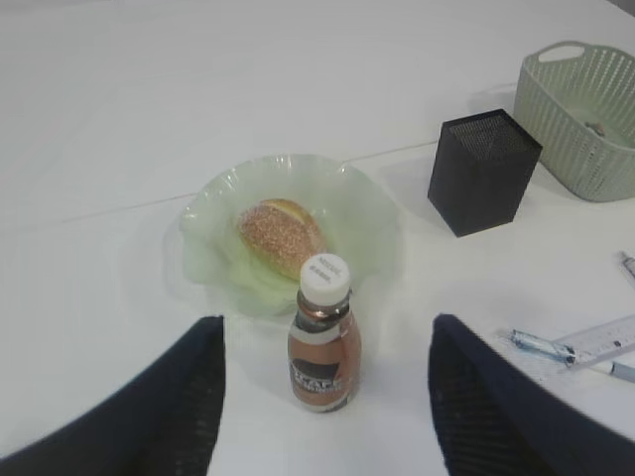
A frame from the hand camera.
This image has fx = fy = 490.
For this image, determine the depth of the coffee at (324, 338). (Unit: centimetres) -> Looks like 33.2 cm.
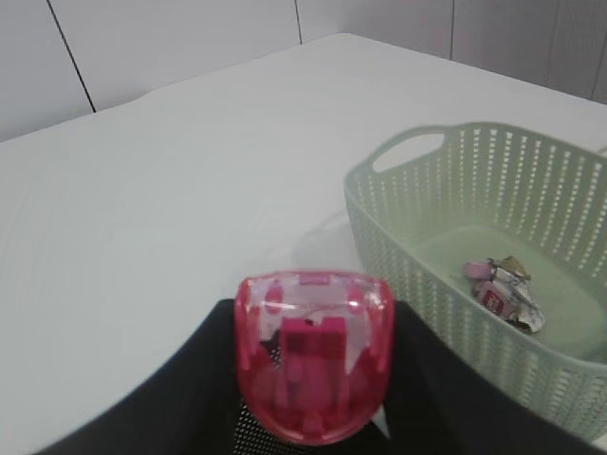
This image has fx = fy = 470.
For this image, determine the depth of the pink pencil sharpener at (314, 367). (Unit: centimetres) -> Looks like 10.7 cm.
